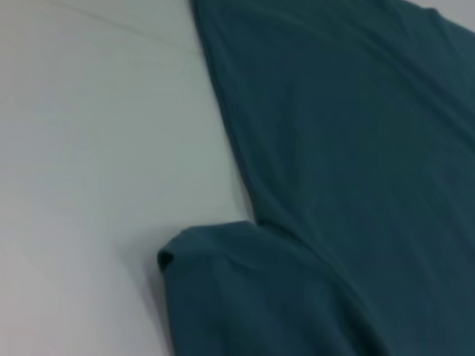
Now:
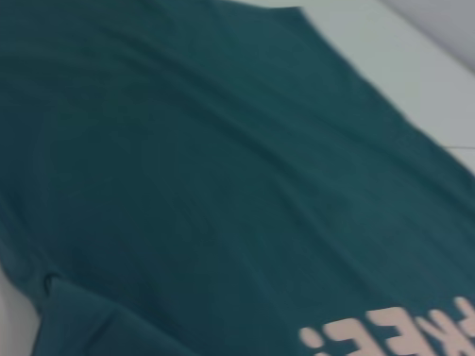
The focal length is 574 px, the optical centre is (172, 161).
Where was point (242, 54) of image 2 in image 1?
[469, 74]
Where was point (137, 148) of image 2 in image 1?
[380, 126]
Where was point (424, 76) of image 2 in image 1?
out of view
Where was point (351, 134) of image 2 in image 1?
out of view
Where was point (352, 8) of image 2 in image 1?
out of view
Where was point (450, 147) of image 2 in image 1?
out of view
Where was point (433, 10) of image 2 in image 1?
out of view
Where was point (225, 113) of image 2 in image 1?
[456, 121]
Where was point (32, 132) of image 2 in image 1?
[294, 86]
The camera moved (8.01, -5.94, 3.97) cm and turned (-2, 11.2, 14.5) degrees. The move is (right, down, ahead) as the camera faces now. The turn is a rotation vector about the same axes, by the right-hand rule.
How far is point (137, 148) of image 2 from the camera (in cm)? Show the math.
Same point in image 1: (380, 126)
Lens distortion: small
Without the rotation = (380, 126) rotated by (2, -11.2, -14.5) degrees = (245, 73)
Shift in x = 245 - 137 = 108 px
Pixels from centre = 245 - 172 = 73 px
Depth = (focal length × move right - pixels from centre × move ahead) / shift = (574 × 8.01 - 73 × 3.97) / 108 = (4597.74 - 289.81) / 108 = 4307.93 / 108 = 39.9 cm
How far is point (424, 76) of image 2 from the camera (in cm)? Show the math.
Same point in image 1: out of view, so can't triangulate
Depth by eye ≈ 80.6 cm
